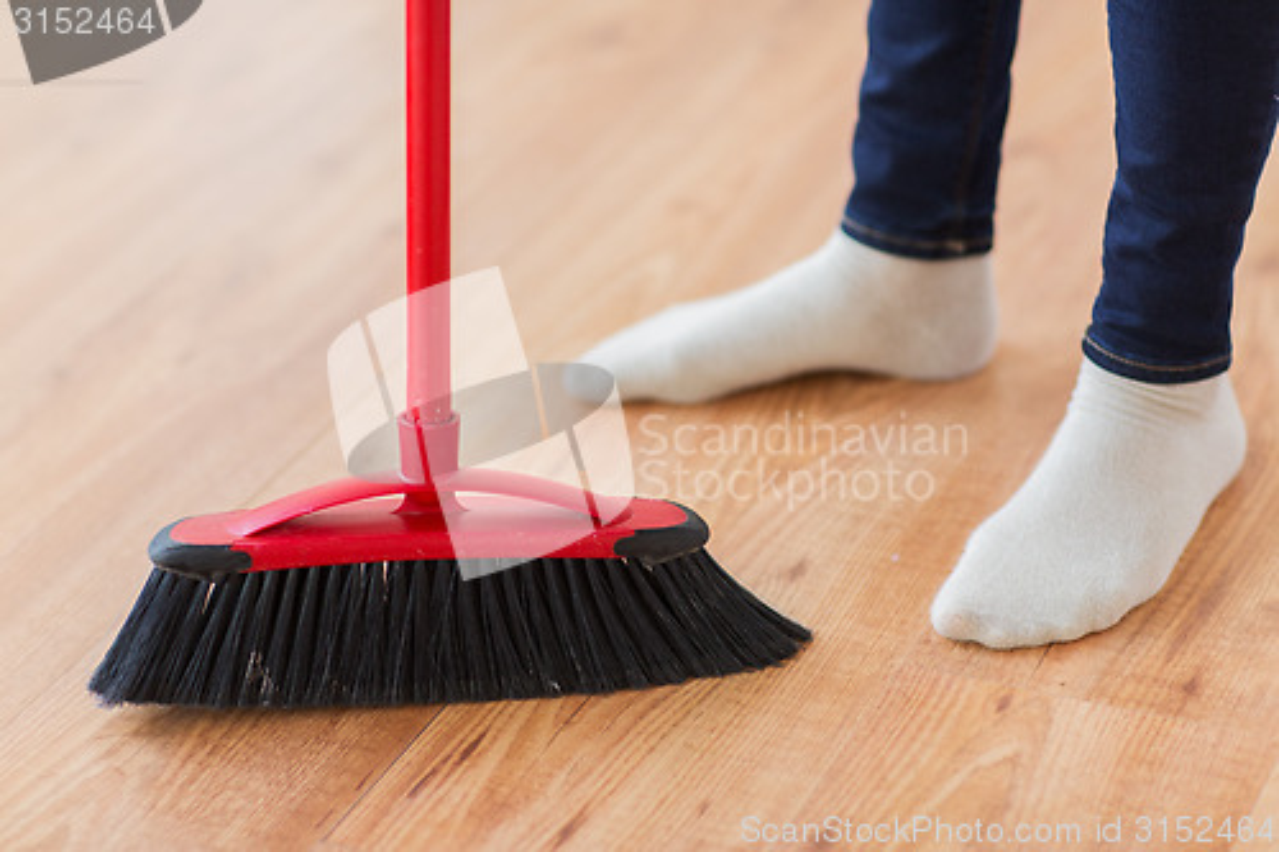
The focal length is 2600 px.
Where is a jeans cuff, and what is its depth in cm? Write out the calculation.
Location: (1152, 369)
Opposite edges: (1085, 356), (1224, 372)
Span in the image = √((1224 − 1085)² + (372 − 356)²) = 140 px
Actual span ≈ 7.5 cm
Depth = focal length × actual span / span in the image = 2600 × 7.5 / 140 = 139.3 cm
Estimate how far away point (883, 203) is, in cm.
155.9
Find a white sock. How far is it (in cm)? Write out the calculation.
Location: (812, 328)
Opposite edges: (581, 359), (991, 298)
Span in the image = √((991 − 581)² + (359 − 298)²) = 415 px
Actual span ≈ 25.2 cm
Depth = focal length × actual span / span in the image = 2600 × 25.2 / 415 = 157.9 cm
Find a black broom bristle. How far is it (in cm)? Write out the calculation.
Location: (438, 633)
Opposite edges: (111, 648), (801, 628)
Span in the image = √((801 − 111)² + (648 − 628)²) = 690 px
Actual span ≈ 34.4 cm
Depth = focal length × actual span / span in the image = 2600 × 34.4 / 690 = 129.6 cm
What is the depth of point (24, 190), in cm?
183.4
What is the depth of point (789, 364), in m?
1.585
